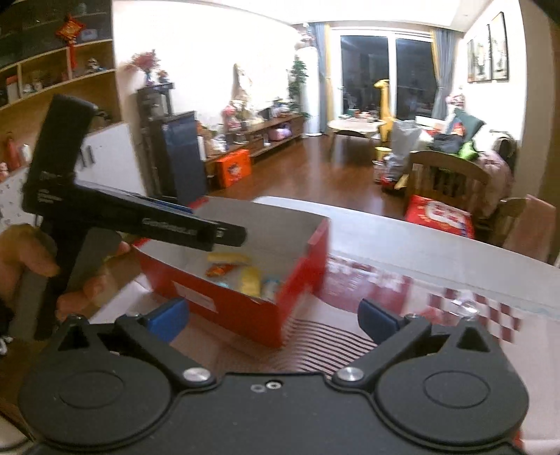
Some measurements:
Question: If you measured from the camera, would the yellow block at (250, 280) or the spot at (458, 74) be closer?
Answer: yellow block at (250, 280)

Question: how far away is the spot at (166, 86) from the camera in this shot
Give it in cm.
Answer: 204.6

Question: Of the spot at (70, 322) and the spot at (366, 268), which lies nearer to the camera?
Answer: spot at (70, 322)

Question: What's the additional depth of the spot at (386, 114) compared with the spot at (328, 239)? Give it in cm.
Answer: 343.6

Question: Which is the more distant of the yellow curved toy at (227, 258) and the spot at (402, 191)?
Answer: spot at (402, 191)

